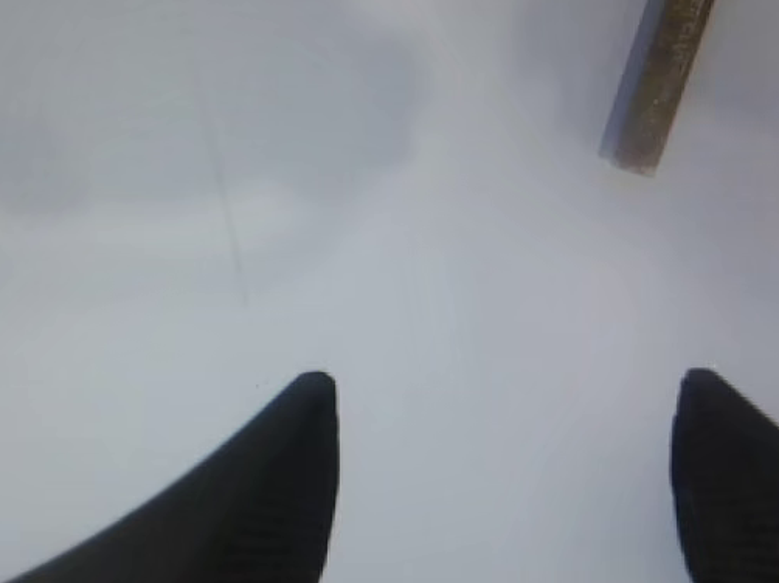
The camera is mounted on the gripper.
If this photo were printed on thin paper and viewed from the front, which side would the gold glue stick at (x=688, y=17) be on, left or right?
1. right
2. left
1.
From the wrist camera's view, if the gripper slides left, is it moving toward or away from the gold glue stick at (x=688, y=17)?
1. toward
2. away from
2.
